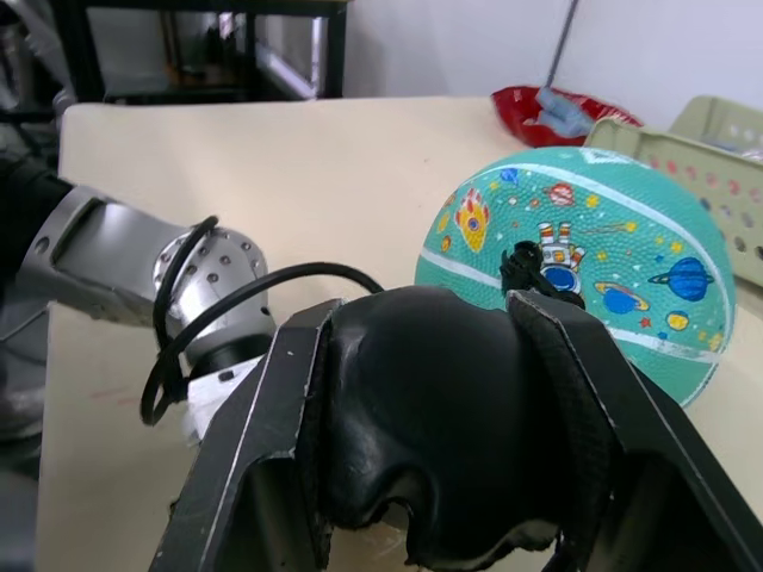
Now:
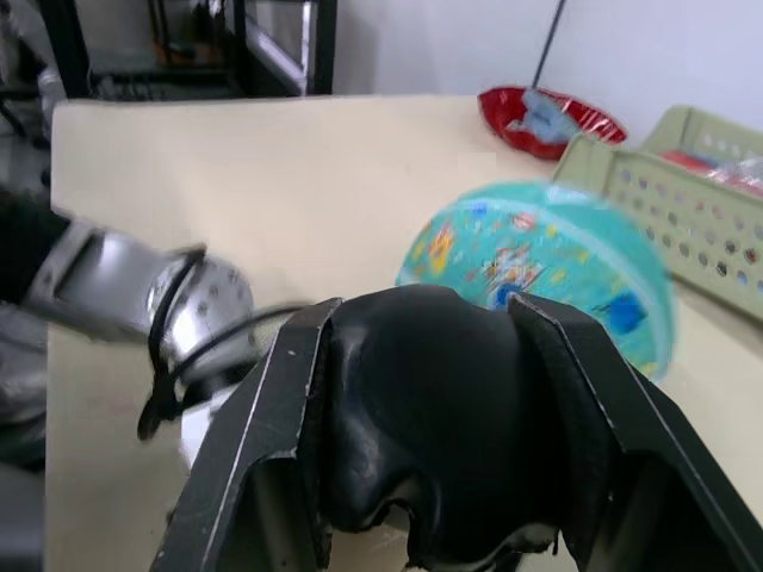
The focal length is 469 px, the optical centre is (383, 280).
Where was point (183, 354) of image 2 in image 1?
[190, 324]
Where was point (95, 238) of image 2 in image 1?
[97, 207]
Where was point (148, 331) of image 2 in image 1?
[153, 301]
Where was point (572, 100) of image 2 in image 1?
[588, 98]
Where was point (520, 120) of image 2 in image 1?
[535, 119]
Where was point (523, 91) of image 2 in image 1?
[537, 90]
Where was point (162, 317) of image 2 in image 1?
[169, 286]
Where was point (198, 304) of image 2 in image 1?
[208, 273]
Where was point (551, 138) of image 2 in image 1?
[569, 132]
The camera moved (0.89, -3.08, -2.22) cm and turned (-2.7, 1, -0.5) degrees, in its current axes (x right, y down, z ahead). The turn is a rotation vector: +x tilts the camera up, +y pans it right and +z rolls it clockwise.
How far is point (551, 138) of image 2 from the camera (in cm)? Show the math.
In image 1: (569, 132)
Lens distortion: small
With the camera's turn undone = (569, 132) rotated by (2.7, -1, 0.5) degrees = (564, 110)
Parallax in y = 110 - 138 = -28 px
Pixels from centre = 110 - 280 = -170 px
Depth = (focal length * move down - pixels from centre * move ahead) / parallax = (469 * (-3.08) - (-170) * (-2.22)) / (-28) = (-1444.52 - 377.4) / (-28) = -1821.92 / (-28) = 65.1 cm
